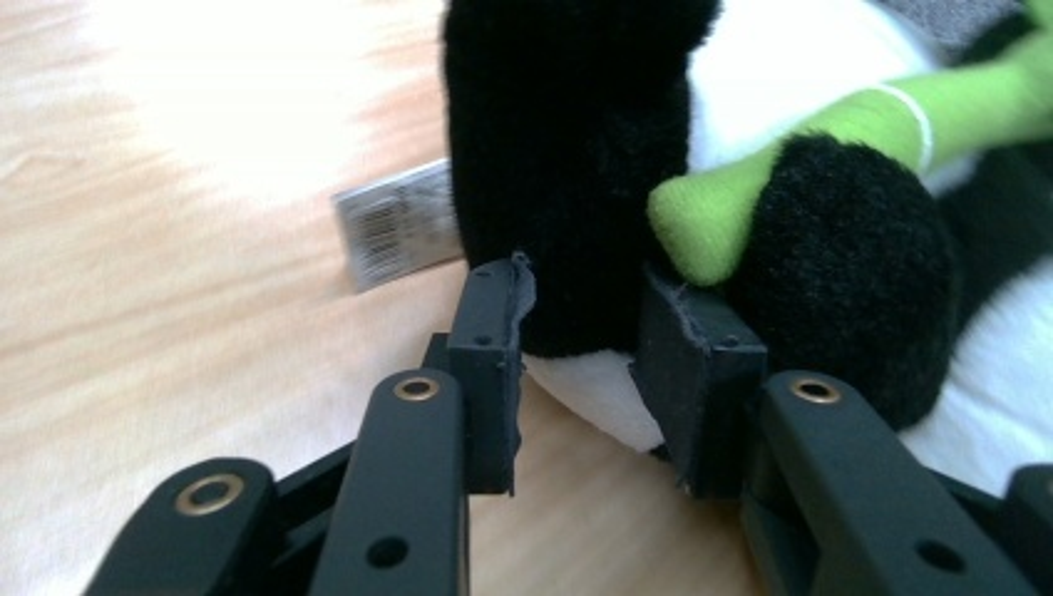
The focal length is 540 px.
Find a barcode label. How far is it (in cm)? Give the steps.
Pixel: (396, 212)
Edge pixels: (386, 181), (415, 268)
Size in the image = sqrt((415 - 386)**2 + (268 - 181)**2) = 92 px
Physical size ~ 3.0 cm
Depth = focal length * physical size / size in the image = 540 * 3.0 / 92 = 17.6 cm
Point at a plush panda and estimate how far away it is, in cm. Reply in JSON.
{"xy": [597, 110], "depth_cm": 11.6}
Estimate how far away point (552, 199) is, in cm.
12.3
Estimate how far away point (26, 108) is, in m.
0.179
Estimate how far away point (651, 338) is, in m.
0.101
